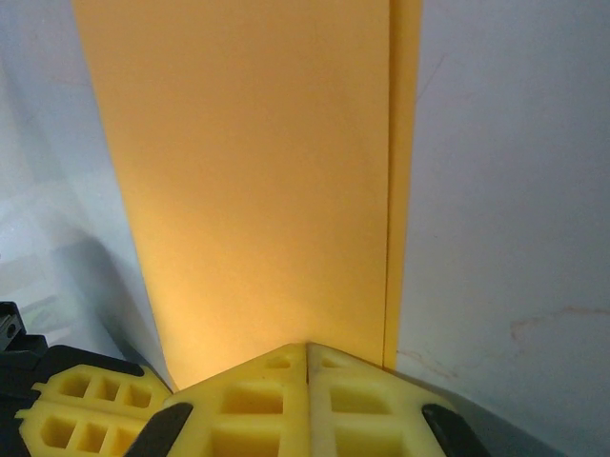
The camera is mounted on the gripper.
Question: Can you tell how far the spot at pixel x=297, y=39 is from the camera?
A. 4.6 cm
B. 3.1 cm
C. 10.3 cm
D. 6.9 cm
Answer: D. 6.9 cm

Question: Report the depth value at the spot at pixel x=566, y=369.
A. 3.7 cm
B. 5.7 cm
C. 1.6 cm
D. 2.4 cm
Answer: B. 5.7 cm

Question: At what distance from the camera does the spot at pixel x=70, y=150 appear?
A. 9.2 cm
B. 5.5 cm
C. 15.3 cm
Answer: C. 15.3 cm

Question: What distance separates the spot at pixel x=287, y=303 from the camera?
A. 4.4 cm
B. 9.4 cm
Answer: B. 9.4 cm

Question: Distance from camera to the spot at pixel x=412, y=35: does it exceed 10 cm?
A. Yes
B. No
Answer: B. No

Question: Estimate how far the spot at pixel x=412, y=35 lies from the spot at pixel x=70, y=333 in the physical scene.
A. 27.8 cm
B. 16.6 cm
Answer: A. 27.8 cm

